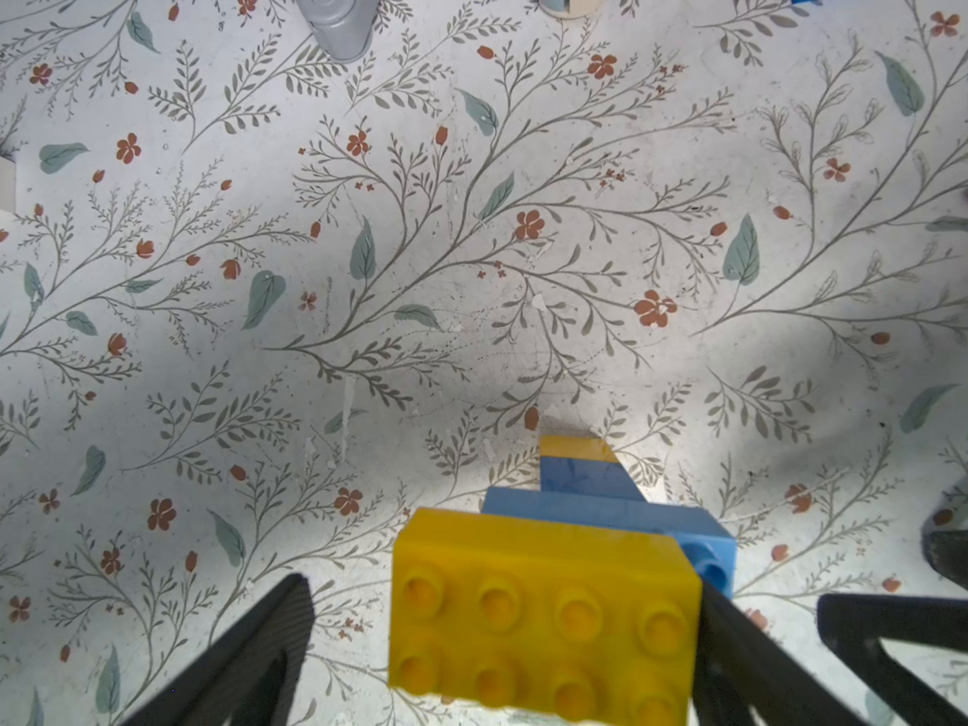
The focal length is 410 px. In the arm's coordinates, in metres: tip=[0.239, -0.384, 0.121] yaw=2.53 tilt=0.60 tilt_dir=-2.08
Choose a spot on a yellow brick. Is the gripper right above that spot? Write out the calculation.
Yellow brick: at (536, 636)
Where the gripper would land: (490, 593)
Offset right in the image ≈ 0.011 m
Offset up in the image ≈ -0.001 m
Image right, in the arm's axes = (cos(yaw), sin(yaw)) = (cos(2.53), sin(2.53)) = (-0.819, 0.574)
Image up, in the arm's axes = (-sin(yaw), cos(yaw)) = (-0.574, -0.819)
Move = offset right × image right + offset up × image up = 0.011 × (-0.819, 0.574) + (-0.001) × (-0.574, -0.819) = (-0.008, 0.007) m
Goal = tip + move = (0.239, -0.384) + (-0.008, 0.007) = (0.231, -0.377) m
Distance to move = √((-0.008)² + 0.007²) = 0.011 m
Lined up (within 0.02 m)? 0.011 < 0.02, so yes
